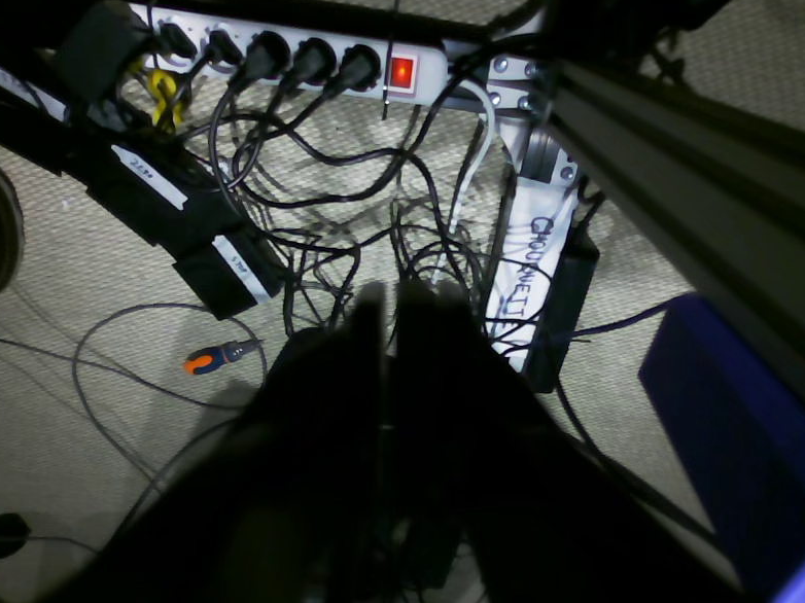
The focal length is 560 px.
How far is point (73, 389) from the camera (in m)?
0.868
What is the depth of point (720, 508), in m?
0.184
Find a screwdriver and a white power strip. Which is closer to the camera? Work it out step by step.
Screwdriver: pixel (214, 357), depth ≈ 82.6 cm
White power strip: pixel (346, 43), depth ≈ 53.1 cm
Depths: 53.1 < 82.6
Closer to the camera: white power strip
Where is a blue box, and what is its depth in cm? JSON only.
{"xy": [781, 474], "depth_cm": 16.1}
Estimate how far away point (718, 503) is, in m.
0.185
